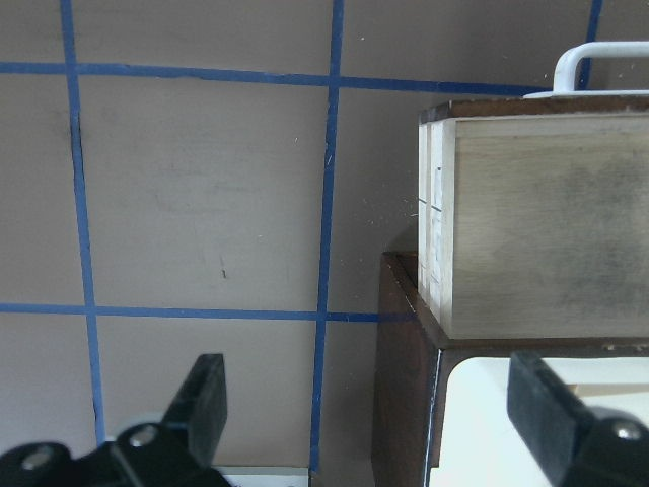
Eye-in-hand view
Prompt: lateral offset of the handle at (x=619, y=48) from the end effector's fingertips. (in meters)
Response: 0.164 m to the right.

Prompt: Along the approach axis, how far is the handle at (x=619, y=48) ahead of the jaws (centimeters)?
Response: 17.0 cm.

